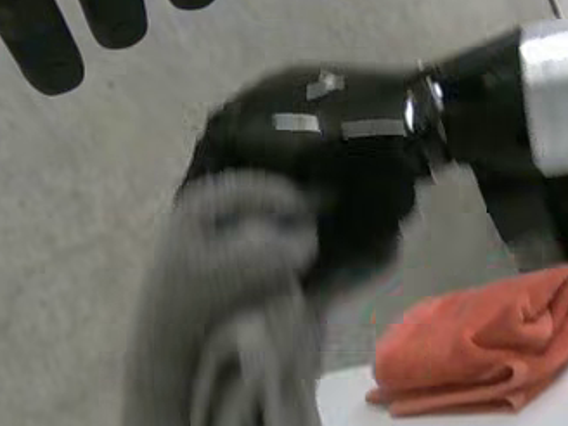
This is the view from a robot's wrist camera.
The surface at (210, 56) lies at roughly 1.038 m from the camera.
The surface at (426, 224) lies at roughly 1.376 m from the camera.
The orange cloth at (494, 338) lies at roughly 0.589 m from the camera.
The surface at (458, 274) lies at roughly 1.414 m from the camera.
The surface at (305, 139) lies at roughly 0.304 m from the camera.
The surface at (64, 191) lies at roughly 0.787 m from the camera.
